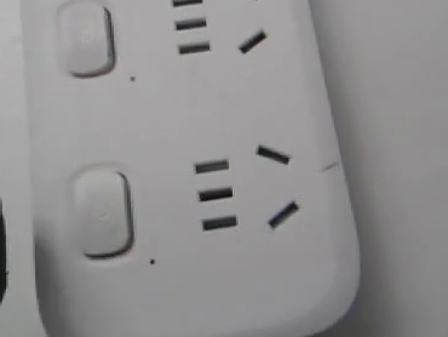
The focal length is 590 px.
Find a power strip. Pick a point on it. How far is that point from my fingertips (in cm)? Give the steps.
Where the fingertips would meet: at (242, 259), depth ≈ 12.0 cm
Power strip: at (196, 233), depth ≈ 12.1 cm
Forward = object depth - fingertip depth = 12.1 - 12.0 = 0.1 cm
Right of the fingertips ≈ -0.9 cm
Down from the fingertips ≈ -0.5 cm
Total distance = sqrt(forward^2 + right^2 + down^2) = sqrt(0.1^2 + (-0.9)^2 + (-0.5)^2) = 1.0 cm
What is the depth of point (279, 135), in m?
0.127
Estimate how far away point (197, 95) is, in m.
0.129
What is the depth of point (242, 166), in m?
0.125
